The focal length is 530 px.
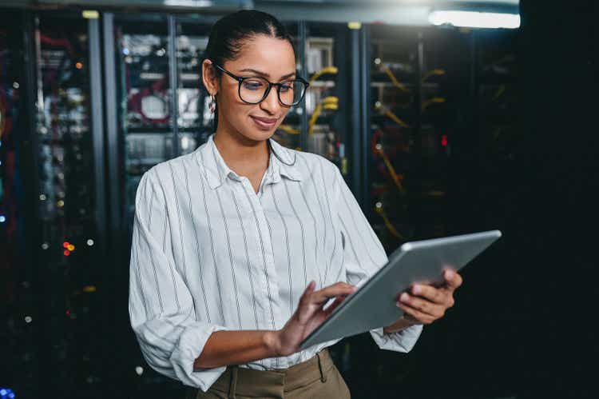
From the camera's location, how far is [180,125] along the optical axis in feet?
8.23

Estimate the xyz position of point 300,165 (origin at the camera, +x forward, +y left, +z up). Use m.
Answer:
(1.06, 0.00, 0.07)

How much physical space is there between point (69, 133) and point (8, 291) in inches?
29.3

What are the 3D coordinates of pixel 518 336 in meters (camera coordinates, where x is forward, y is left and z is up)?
(2.65, -1.09, -0.68)

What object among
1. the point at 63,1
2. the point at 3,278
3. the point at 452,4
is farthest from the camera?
the point at 452,4

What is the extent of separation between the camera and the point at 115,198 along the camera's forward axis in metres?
2.38

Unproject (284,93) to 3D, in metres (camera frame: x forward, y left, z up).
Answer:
(0.93, 0.03, 0.18)

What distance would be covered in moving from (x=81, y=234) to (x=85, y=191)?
0.65 feet

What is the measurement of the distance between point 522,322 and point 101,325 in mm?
2009

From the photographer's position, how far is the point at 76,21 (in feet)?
7.72

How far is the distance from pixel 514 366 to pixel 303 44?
1889mm

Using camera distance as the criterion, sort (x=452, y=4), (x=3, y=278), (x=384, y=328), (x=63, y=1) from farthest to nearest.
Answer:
(x=452, y=4)
(x=63, y=1)
(x=3, y=278)
(x=384, y=328)

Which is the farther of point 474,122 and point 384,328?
point 474,122

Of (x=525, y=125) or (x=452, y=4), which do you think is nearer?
(x=525, y=125)

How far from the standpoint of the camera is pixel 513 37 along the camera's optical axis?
276 cm

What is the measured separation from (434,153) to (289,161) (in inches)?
75.7

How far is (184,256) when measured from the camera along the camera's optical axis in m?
0.91

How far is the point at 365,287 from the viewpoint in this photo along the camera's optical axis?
2.08 ft

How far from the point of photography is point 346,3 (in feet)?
16.5

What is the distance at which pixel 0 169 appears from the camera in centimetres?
231

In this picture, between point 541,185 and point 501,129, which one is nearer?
point 541,185

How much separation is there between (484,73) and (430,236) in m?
0.91

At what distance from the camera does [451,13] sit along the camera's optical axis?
5.36 m
